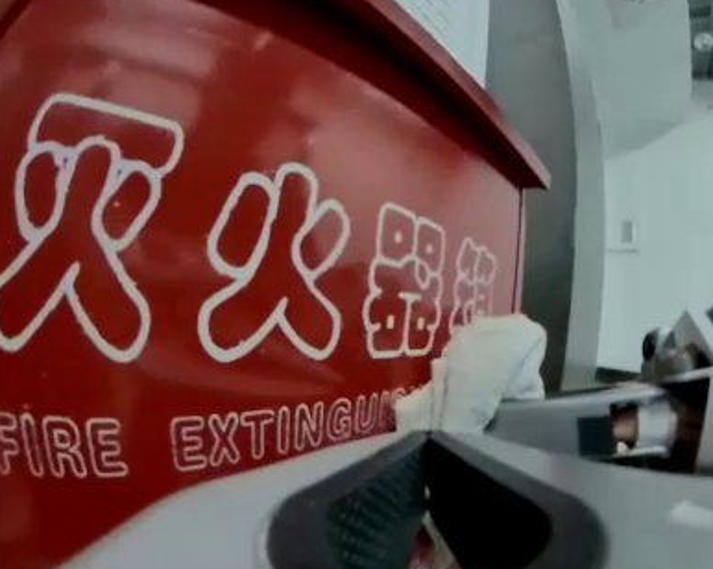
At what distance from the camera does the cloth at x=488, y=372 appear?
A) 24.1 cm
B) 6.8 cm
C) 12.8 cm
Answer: C) 12.8 cm
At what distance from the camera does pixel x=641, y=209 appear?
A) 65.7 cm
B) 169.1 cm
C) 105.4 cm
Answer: B) 169.1 cm
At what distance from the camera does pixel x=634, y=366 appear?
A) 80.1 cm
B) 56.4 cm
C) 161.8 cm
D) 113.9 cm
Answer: C) 161.8 cm
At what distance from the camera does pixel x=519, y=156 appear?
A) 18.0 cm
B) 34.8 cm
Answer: A) 18.0 cm
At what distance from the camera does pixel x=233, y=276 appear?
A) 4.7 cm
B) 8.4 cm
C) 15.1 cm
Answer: B) 8.4 cm
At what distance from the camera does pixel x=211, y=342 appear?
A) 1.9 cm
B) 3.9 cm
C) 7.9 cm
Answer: C) 7.9 cm
